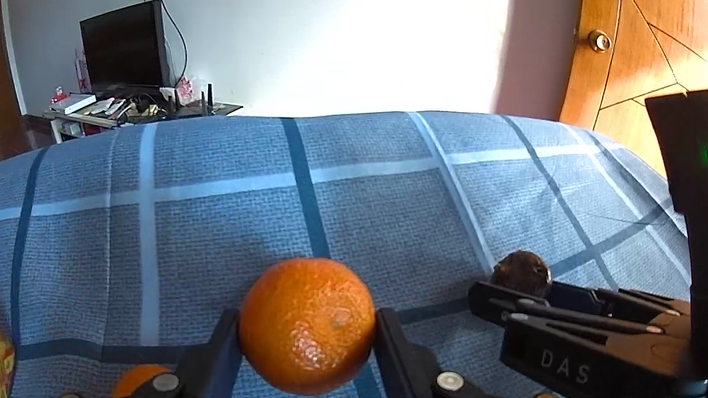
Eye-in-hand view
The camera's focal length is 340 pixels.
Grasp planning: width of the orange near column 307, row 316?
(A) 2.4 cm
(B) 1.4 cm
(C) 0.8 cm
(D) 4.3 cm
D
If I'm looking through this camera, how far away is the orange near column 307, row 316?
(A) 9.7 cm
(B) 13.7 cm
A
